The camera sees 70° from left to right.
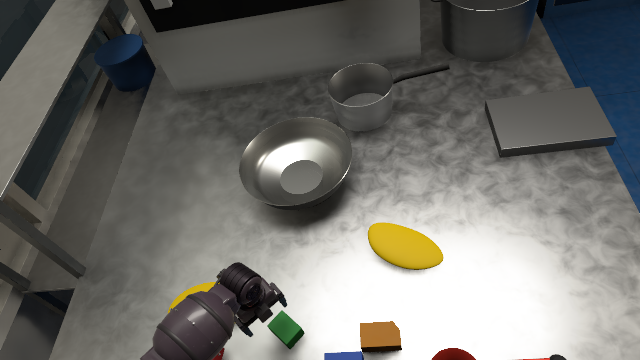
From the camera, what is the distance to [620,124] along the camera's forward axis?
250.5 centimetres

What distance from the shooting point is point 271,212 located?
4.684 feet

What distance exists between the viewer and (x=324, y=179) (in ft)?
4.775

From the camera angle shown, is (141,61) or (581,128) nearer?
(581,128)

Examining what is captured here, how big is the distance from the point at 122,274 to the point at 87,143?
775 mm

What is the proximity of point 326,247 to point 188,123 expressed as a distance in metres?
0.815

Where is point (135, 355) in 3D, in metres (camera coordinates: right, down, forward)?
(-0.494, 0.470, 1.219)

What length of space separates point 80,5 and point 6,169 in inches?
32.84

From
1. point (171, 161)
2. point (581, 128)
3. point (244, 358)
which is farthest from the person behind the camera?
point (171, 161)

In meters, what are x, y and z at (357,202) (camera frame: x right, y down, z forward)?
(0.114, 0.069, 1.389)

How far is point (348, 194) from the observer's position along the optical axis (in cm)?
141.4

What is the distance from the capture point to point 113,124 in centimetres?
195.3

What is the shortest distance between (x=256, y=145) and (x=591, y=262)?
1017 millimetres

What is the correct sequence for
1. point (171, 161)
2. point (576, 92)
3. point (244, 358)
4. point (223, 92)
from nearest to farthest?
point (244, 358) < point (576, 92) < point (171, 161) < point (223, 92)

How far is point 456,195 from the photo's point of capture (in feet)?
4.387

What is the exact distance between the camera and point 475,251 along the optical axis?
121.8 centimetres

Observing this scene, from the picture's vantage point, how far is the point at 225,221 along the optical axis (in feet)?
4.726

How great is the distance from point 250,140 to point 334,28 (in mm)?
506

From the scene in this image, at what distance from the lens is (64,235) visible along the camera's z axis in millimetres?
1612

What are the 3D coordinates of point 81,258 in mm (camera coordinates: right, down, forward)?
(-804, 265, 1534)

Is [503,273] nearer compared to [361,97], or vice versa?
[503,273]

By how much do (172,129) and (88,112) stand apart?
522 mm

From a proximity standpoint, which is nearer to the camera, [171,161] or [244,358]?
[244,358]
